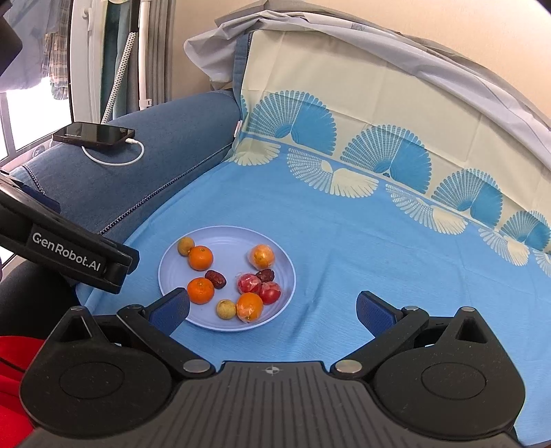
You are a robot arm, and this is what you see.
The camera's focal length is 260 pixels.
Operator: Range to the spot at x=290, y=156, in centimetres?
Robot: Around 72.4 centimetres.
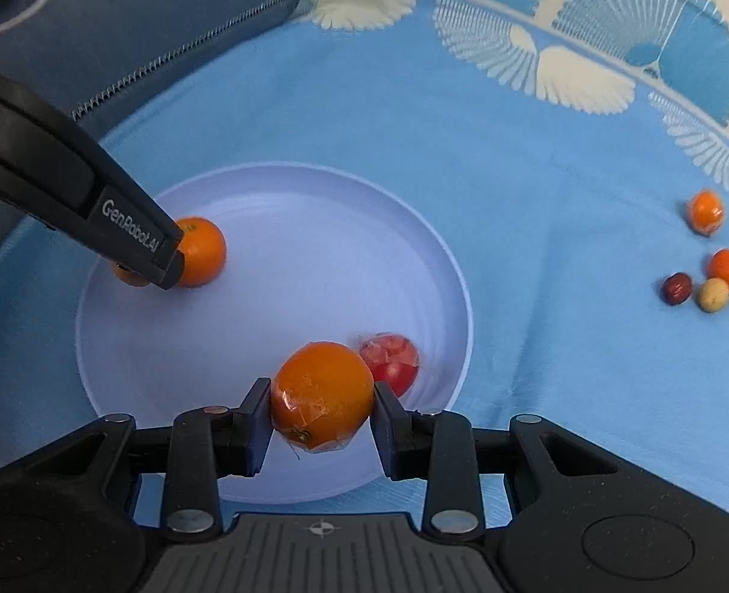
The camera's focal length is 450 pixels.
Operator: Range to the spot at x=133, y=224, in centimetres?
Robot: Around 10.3 centimetres.
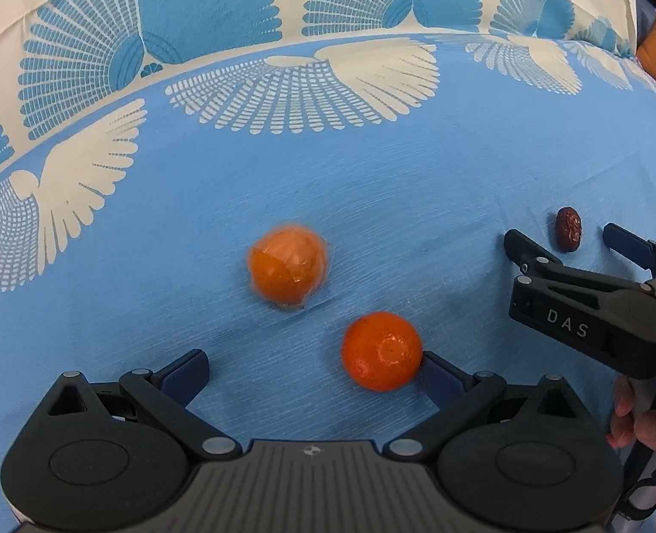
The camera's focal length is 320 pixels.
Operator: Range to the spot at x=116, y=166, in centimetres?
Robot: Around 20.9 centimetres.
